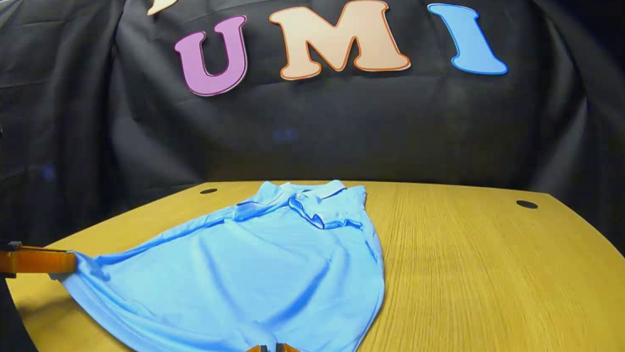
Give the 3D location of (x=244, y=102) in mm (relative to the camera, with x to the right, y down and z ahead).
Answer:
(-200, -268, 796)

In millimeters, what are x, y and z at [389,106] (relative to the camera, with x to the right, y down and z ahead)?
(212, -223, 703)

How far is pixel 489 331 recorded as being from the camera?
0.493 ft

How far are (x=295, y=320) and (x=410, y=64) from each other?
29.23 inches

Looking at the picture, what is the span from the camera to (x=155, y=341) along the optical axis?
143 millimetres

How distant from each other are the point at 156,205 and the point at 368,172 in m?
0.604

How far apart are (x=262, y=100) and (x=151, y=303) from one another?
0.705m

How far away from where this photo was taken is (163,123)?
34.21 inches

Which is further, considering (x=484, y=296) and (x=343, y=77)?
(x=343, y=77)

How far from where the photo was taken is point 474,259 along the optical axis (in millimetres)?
271

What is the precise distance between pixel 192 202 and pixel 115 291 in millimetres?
425

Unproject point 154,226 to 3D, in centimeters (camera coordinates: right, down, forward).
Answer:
(-31.3, 10.3, 45.9)

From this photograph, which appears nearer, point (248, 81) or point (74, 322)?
point (74, 322)

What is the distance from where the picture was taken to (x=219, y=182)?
896 mm

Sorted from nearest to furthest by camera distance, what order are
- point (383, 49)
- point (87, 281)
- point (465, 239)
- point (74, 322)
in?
point (74, 322) < point (87, 281) < point (465, 239) < point (383, 49)

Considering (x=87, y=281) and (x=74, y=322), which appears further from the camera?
(x=87, y=281)

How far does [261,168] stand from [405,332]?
2.422 ft

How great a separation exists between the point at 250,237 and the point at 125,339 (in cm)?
24.4

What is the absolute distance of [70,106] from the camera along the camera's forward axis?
618mm

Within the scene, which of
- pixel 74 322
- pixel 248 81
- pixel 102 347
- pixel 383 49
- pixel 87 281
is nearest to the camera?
pixel 102 347

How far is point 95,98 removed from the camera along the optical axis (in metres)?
0.724

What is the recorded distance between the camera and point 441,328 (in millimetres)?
166

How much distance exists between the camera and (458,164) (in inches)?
26.75
